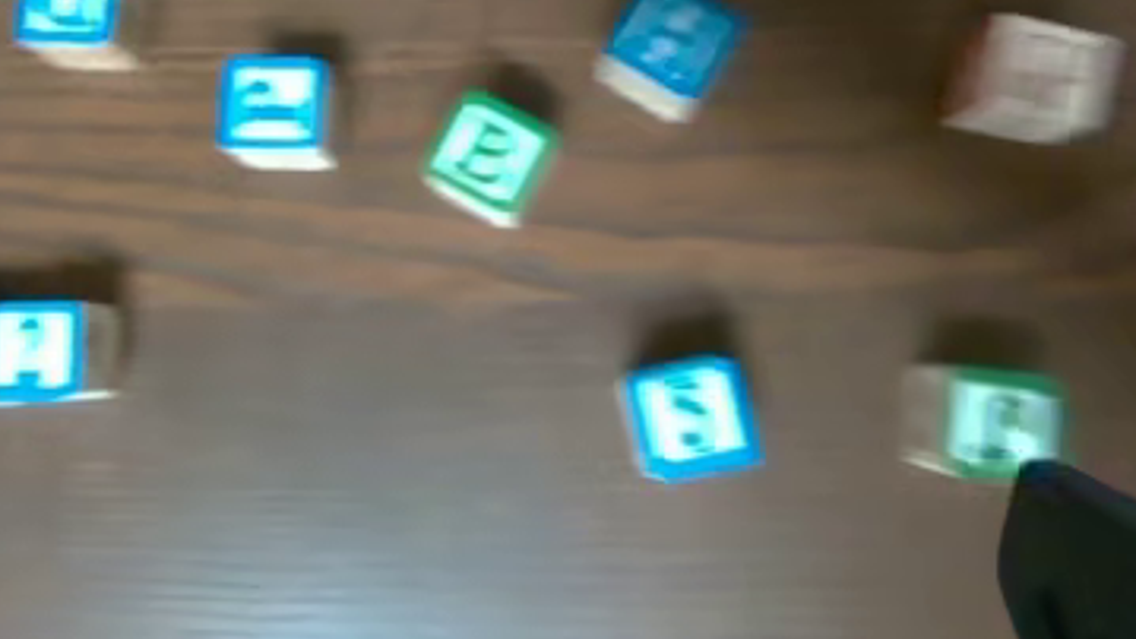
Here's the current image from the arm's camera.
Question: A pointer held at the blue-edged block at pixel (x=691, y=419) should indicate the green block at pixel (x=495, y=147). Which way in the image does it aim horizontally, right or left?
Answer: Left.

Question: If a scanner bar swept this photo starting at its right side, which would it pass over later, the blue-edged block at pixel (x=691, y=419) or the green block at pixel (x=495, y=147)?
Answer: The green block.

